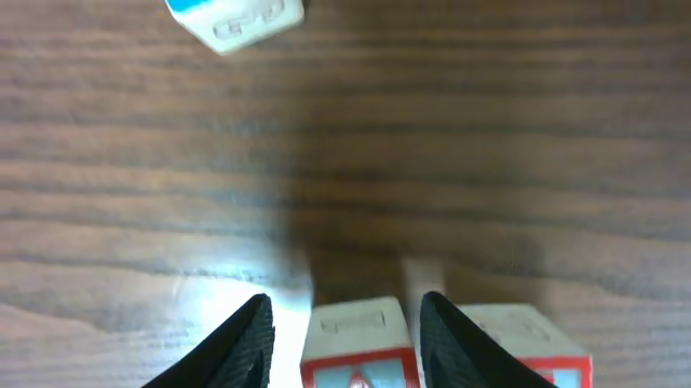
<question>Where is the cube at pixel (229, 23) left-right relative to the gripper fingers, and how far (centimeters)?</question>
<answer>left 3.0 centimeters</answer>
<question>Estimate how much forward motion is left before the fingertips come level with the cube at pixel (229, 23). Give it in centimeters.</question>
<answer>3.0 centimeters</answer>
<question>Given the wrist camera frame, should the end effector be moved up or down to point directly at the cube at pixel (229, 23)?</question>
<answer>up</answer>
